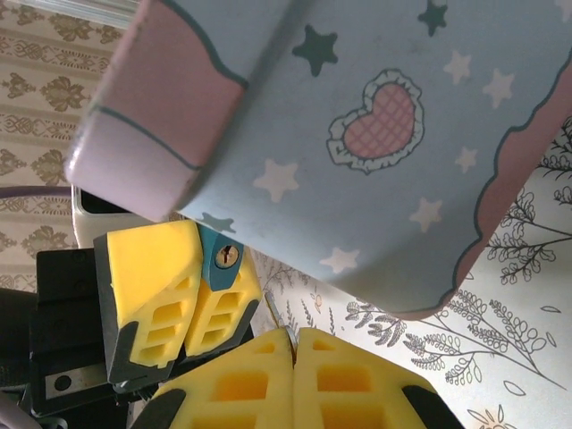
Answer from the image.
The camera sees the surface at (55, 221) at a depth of 63 centimetres.
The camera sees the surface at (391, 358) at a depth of 16 centimetres.
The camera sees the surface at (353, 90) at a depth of 5 centimetres.
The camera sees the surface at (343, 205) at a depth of 6 centimetres.
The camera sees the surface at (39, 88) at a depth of 64 centimetres.
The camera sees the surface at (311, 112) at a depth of 5 centimetres.
